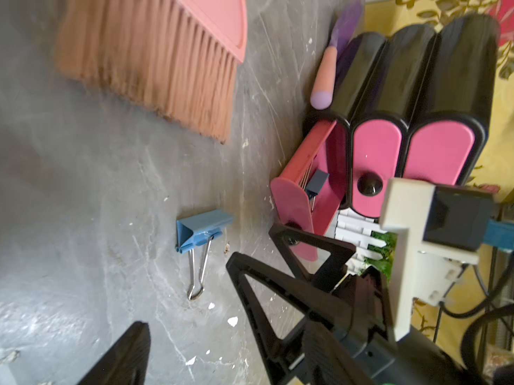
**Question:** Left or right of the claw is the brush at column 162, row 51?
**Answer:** My answer: left.

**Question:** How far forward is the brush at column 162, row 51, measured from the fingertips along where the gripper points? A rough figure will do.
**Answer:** 9 centimeters more.

